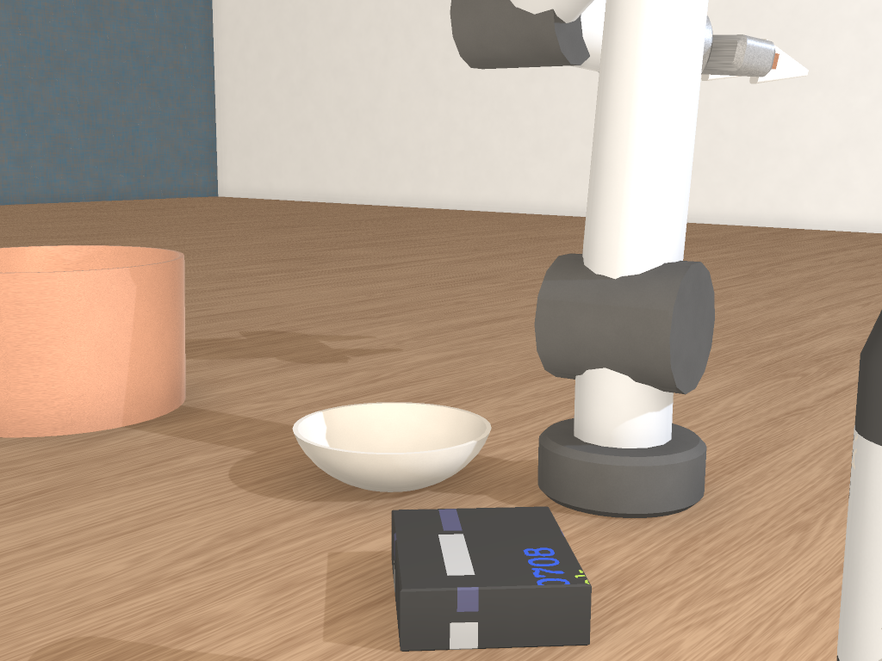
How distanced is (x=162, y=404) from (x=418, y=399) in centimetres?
19.9

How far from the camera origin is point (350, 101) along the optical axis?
11.813 feet

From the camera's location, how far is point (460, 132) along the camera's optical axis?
3.312 metres

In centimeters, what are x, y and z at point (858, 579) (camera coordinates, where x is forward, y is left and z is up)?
(32.1, -12.7, -7.6)

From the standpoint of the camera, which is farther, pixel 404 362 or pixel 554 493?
pixel 404 362

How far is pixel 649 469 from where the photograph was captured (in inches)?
22.38

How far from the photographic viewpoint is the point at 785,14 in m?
2.611

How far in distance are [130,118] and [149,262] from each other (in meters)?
3.109

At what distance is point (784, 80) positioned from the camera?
103.68 inches

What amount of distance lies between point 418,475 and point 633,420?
0.409ft

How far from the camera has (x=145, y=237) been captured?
7.550 ft

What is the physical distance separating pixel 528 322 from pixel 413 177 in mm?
2307

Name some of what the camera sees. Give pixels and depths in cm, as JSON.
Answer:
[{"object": "bowl", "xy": [392, 436], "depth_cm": 68.6}]

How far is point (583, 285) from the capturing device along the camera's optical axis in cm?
58.3

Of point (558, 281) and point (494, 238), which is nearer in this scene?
point (558, 281)

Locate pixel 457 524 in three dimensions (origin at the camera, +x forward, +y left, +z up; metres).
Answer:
(0.490, -0.008, -0.091)

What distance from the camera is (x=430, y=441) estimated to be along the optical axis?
679mm

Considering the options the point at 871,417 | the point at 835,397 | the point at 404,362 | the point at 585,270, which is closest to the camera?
the point at 871,417
